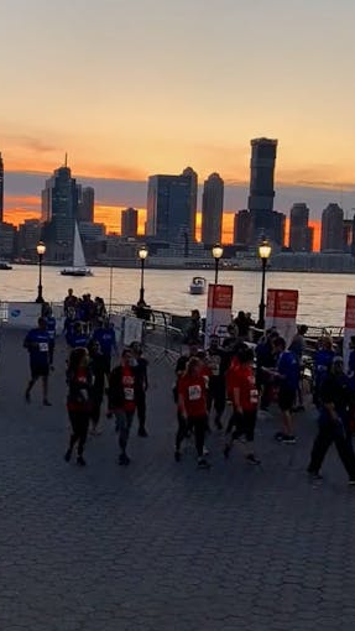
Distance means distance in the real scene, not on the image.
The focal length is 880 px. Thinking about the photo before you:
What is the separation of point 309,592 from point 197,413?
18.5 feet

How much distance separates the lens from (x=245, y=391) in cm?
1419

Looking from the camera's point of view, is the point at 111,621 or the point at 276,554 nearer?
the point at 111,621

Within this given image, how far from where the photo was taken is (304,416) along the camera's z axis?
772 inches

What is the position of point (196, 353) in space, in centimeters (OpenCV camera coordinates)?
(34, 71, 1646)

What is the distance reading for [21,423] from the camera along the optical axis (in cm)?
1724

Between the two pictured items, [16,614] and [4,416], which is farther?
[4,416]

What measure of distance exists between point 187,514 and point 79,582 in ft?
9.52

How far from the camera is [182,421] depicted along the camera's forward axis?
14.3 m

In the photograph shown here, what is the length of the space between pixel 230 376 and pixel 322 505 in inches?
126

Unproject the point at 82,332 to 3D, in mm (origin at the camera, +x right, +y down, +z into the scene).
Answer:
(-2387, 423, 21994)

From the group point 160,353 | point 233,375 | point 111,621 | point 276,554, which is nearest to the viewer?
point 111,621

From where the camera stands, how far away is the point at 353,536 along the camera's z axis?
34.3 feet

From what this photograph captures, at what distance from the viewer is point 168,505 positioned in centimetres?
1147

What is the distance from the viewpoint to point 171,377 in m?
26.1

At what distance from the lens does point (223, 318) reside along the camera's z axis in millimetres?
25747

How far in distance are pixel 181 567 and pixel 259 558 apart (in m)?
0.93

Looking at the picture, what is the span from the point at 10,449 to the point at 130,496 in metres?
3.57

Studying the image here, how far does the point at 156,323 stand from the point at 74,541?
84.1ft

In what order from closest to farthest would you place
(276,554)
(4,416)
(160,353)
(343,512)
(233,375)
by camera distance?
(276,554) < (343,512) < (233,375) < (4,416) < (160,353)

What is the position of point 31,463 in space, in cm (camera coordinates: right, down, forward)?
(-229, 232, 1368)

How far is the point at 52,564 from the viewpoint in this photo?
29.0ft

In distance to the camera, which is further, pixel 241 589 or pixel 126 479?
pixel 126 479
